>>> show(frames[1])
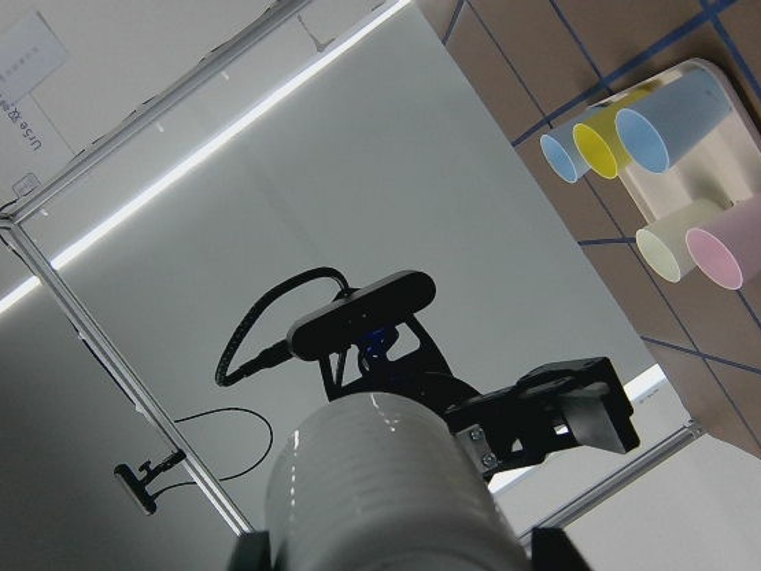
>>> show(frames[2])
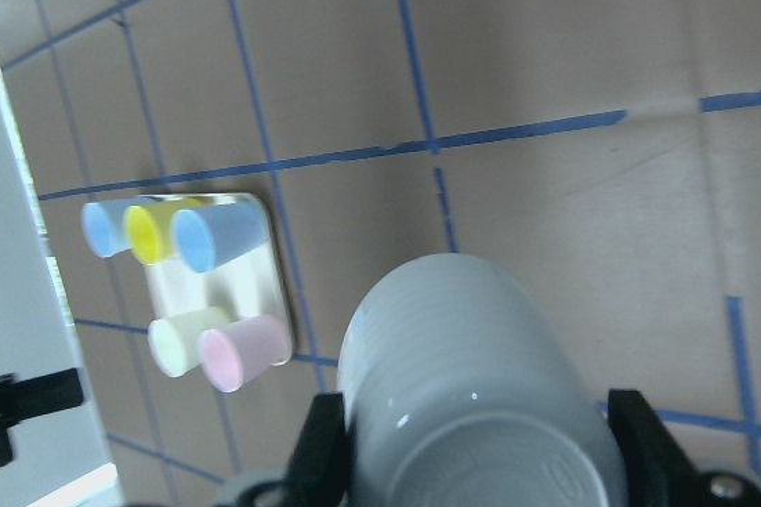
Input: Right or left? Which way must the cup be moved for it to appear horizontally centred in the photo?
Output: Right
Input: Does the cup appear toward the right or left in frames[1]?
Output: Right
